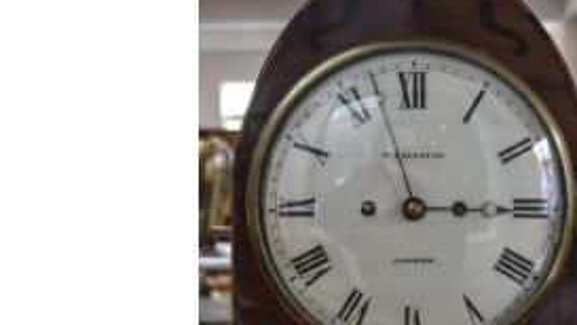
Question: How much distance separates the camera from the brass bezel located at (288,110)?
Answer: 39.7 in

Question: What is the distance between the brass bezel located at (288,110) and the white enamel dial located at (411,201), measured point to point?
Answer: 4.0 in

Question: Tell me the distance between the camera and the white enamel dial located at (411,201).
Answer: 40.0 in

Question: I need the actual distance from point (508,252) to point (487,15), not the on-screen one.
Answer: 6.3 in

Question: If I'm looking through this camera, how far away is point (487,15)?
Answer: 40.1 in

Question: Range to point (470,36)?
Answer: 40.1 in

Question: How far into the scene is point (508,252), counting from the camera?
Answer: 40.3 in

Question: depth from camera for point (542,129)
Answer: 40.2 in

